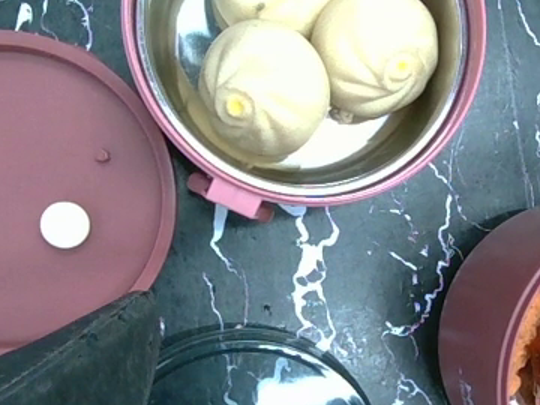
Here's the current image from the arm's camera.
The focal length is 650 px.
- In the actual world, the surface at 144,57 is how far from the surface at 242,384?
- About 16.2 centimetres.
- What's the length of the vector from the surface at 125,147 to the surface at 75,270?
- About 6.1 centimetres.
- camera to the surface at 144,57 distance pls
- About 25.6 centimetres.
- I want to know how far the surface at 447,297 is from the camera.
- About 30.0 centimetres.
